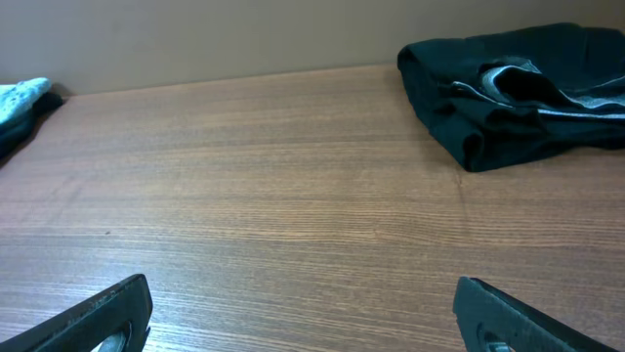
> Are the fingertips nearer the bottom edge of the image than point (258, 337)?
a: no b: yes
a: no
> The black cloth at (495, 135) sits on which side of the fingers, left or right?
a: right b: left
a: right
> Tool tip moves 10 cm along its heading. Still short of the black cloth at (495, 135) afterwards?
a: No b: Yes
b: Yes
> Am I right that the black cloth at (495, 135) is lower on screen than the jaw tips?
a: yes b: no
b: no
